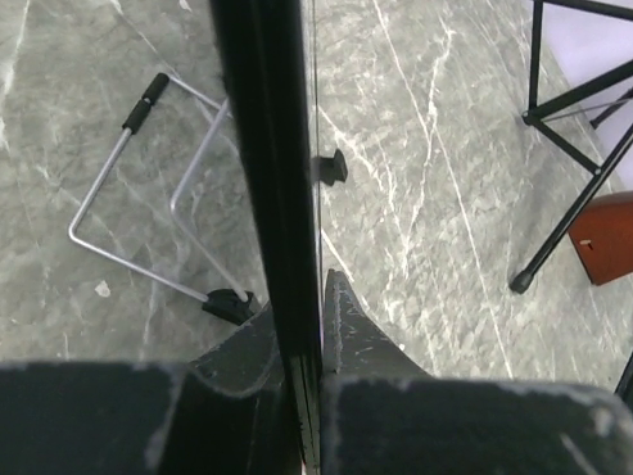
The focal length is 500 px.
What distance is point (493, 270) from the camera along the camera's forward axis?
56.0cm

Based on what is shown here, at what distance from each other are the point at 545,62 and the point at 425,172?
1.319 feet

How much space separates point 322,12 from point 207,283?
1.039 ft

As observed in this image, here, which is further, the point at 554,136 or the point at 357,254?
the point at 554,136

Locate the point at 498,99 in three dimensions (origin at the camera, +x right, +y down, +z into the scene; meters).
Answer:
(0.248, -0.188, 0.664)

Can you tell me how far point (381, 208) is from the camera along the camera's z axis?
1.608 ft

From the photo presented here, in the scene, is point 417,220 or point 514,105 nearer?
point 417,220

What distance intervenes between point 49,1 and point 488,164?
0.481 metres

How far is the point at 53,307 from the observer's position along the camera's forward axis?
1.040 ft

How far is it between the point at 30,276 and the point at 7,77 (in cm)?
13.4

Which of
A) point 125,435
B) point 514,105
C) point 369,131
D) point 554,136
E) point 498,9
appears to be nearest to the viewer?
point 125,435

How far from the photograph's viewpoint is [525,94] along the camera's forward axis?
70.7 centimetres

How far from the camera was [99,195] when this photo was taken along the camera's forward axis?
1.145 feet

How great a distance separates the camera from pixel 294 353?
8.5cm

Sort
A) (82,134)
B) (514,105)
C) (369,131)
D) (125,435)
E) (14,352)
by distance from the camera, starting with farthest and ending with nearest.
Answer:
(514,105)
(369,131)
(82,134)
(14,352)
(125,435)

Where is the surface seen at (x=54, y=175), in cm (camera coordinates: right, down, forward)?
(-17.2, -4.1, 33.7)

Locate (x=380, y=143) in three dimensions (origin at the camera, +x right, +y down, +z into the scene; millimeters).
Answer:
(67, -97, 514)

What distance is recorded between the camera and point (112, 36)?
0.384 metres

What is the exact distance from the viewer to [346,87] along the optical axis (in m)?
0.507

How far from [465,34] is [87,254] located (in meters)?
0.558

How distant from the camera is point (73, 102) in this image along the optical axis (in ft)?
1.166

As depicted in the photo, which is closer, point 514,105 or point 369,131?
point 369,131
